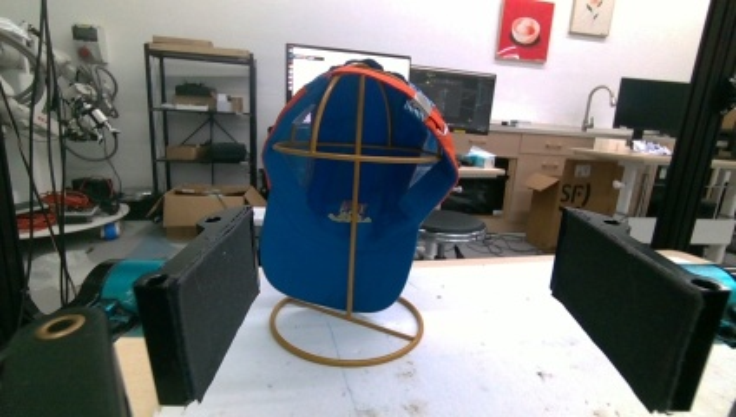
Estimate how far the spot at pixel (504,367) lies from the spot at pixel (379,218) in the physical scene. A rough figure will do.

They're about 0.18 metres apart.

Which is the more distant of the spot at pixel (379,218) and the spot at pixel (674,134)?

The spot at pixel (674,134) lies farther out.

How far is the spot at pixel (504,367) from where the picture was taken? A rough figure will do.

0.34 metres or so.

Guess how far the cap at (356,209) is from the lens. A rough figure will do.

Approximately 0.38 metres.

